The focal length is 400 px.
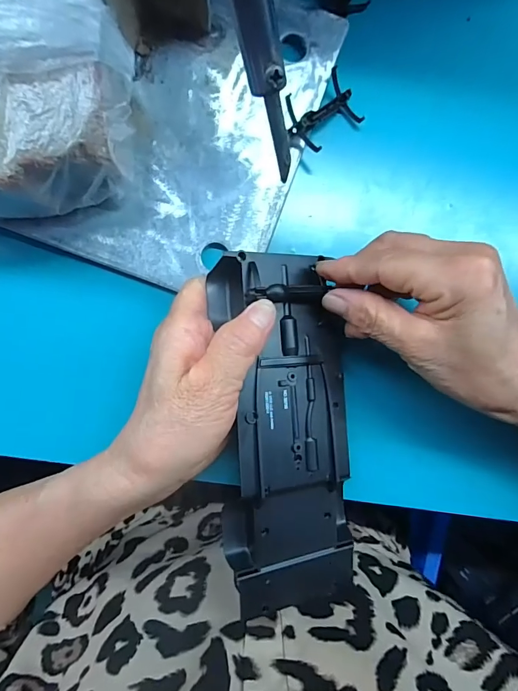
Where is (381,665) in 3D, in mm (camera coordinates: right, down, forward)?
(61, 159, 199)

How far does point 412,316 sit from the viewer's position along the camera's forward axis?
196mm

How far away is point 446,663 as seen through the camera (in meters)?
0.21

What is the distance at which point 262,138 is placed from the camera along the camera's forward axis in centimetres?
25.3

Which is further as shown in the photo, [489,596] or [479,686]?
[489,596]

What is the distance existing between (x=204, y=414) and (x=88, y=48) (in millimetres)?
182

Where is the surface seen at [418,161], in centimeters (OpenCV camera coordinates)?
(10.8, -12.5, 27.1)

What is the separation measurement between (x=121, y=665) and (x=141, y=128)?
0.30 metres

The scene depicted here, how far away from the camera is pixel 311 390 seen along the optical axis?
22.8 cm

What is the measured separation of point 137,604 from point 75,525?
2.73 inches

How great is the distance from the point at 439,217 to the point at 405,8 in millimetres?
143

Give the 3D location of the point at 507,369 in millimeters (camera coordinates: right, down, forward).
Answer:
(112, 11, 181)

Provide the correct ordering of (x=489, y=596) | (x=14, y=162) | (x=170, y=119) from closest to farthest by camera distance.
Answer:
1. (x=14, y=162)
2. (x=170, y=119)
3. (x=489, y=596)

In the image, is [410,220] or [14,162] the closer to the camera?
[14,162]

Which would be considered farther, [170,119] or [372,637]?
[170,119]

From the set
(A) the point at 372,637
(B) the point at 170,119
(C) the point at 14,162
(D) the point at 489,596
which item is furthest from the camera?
(D) the point at 489,596

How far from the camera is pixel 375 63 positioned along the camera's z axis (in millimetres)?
275

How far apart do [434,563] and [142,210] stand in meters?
0.60

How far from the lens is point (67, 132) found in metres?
0.19

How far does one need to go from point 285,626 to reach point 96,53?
0.32m

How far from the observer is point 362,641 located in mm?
213

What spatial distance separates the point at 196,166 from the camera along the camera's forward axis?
252 mm

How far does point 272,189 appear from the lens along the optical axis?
252mm
